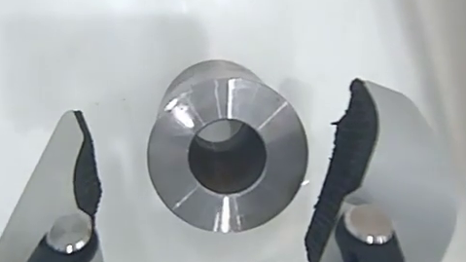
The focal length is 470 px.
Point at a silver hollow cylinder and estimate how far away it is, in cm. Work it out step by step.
Position in the image: (209, 107)
Endpoints: (197, 227), (257, 78)
Size in pixels = sqrt((257 - 197)^2 + (227 - 78)^2) = 161 px
Real size ≈ 3.9 cm
Distance = focal length * real size / size in pixels = 470 * 3.9 / 161 = 11.4 cm
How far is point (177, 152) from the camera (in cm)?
11.2
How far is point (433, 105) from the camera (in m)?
0.154
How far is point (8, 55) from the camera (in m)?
0.153
